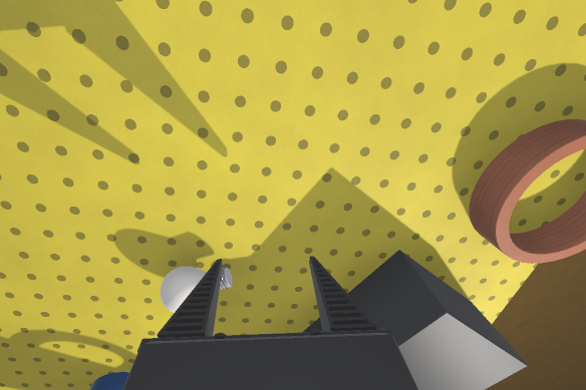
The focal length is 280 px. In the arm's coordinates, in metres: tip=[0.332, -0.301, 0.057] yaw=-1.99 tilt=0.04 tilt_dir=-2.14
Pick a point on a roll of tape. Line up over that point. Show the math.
Roll of tape: pixel (516, 177)
Spot straight below the gripper: (262, 222)
Error right in the picture ~ 0.147 m
Error up in the picture ~ 0.035 m
Picture right, in the arm's axes = (cos(yaw), sin(yaw)) = (cos(-1.99), sin(-1.99)) = (-0.407, -0.913)
Picture up, in the arm's axes = (-sin(yaw), cos(yaw)) = (0.913, -0.407)
Move = error right * picture right + error up * picture up = 0.147 * (-0.407, -0.913) + 0.035 * (0.913, -0.407) = (-0.028, -0.148) m
Target = tip + move = (0.332, -0.301) + (-0.028, -0.148) = (0.304, -0.449) m
Length of the move = sqrt((-0.028)**2 + (-0.148)**2) = 0.151 m
Already lined up (within 0.02 m)? 0.151 >= 0.02, so no
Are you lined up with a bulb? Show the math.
Bulb: pixel (185, 284)
Spot straight below the gripper: (262, 222)
Error right in the picture ~ -0.051 m
Error up in the picture ~ -0.028 m
Picture right, in the arm's axes = (cos(yaw), sin(yaw)) = (cos(-1.99), sin(-1.99)) = (-0.407, -0.913)
Picture up, in the arm's axes = (-sin(yaw), cos(yaw)) = (0.913, -0.407)
Move = error right * picture right + error up * picture up = -0.051 * (-0.407, -0.913) + (-0.028) * (0.913, -0.407) = (-0.005, 0.058) m
Target = tip + move = (0.332, -0.301) + (-0.005, 0.058) = (0.327, -0.243) m
Length of the move = sqrt((-0.005)**2 + 0.058**2) = 0.058 m
Lined up (within 0.02 m)? 0.058 >= 0.02, so no
